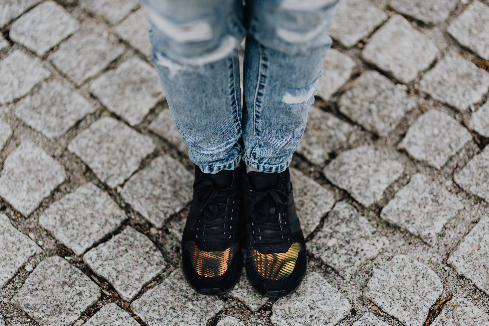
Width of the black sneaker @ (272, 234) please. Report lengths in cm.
Approximately 9.5 centimeters.
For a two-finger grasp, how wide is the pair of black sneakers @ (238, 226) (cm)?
Approximately 21.4 centimeters.
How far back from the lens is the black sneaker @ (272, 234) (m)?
Approximately 0.794 meters.
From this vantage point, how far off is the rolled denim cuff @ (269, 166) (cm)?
Approximately 74.8 centimeters.
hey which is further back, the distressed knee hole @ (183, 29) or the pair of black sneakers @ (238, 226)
The pair of black sneakers.
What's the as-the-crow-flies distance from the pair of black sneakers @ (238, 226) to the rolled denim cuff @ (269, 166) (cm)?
Approximately 14.3 centimeters.
